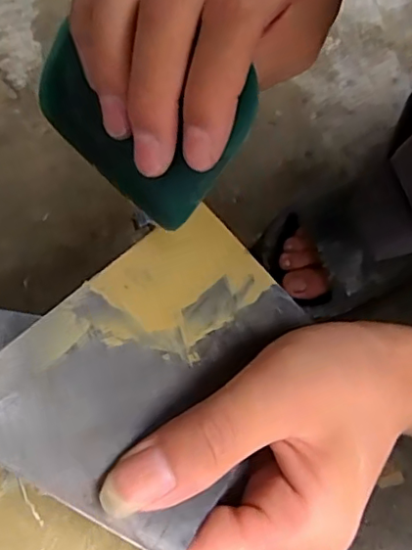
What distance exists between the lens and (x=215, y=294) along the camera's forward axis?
0.208 metres

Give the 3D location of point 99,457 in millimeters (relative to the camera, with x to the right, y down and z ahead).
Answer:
(-29, 50, 152)

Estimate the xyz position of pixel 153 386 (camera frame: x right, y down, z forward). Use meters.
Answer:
(-0.016, 0.035, 0.174)

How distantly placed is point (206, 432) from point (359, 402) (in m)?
0.054

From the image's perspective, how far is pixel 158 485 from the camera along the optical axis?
14.9 centimetres

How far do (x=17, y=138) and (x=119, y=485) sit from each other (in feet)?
1.725

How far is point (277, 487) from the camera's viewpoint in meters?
0.164

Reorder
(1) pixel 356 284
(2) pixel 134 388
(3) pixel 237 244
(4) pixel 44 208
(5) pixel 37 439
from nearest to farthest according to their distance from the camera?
(5) pixel 37 439, (2) pixel 134 388, (3) pixel 237 244, (1) pixel 356 284, (4) pixel 44 208

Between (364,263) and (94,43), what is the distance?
0.352 meters

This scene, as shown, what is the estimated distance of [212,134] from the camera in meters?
0.176

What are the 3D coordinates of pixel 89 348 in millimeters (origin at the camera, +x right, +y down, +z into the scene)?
(-35, 22, 167)

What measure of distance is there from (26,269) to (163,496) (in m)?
0.446

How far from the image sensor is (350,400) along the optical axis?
0.175 metres

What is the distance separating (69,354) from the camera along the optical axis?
16.3 centimetres

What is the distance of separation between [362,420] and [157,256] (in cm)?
8.7

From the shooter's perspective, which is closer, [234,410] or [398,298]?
[234,410]

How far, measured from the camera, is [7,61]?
634 millimetres

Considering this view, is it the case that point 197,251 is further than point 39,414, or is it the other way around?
point 197,251

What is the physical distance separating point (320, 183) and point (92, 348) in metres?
0.453

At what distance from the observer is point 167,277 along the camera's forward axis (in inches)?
7.82

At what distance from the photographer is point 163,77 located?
17.4 centimetres

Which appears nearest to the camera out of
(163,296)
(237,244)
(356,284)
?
(163,296)
